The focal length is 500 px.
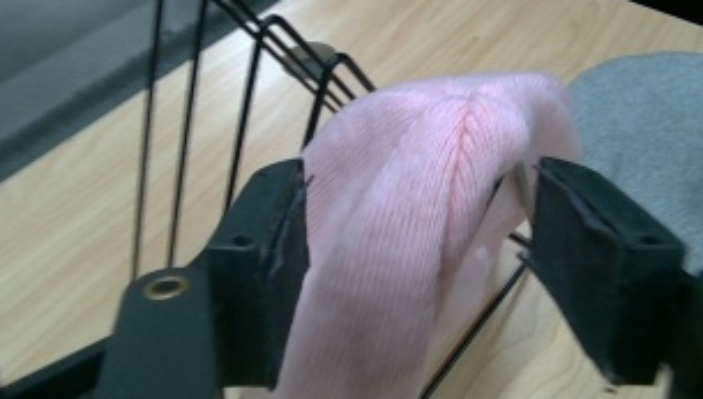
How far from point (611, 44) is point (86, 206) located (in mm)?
435

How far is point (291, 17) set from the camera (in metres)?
0.459

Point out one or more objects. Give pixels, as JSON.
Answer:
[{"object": "pink hat", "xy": [422, 192]}]

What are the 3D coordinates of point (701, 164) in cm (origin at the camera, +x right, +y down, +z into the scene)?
(24.3, -2.4, 33.5)

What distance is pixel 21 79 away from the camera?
1.316 meters

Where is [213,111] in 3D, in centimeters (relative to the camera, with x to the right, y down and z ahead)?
(-10.9, -6.9, 39.3)

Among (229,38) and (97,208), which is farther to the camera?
(229,38)

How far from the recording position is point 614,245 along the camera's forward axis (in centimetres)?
7.1

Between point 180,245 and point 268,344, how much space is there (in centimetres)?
26.5

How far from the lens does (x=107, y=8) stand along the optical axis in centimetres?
148.1

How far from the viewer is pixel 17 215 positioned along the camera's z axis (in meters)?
0.345

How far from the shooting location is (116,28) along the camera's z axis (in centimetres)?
142.5

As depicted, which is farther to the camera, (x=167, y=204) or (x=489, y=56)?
(x=489, y=56)

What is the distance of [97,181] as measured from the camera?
0.359m

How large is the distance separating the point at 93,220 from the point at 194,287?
1.011ft

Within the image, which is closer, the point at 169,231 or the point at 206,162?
the point at 169,231

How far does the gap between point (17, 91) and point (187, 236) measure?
4.137 ft

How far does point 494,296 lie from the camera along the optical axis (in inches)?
11.51
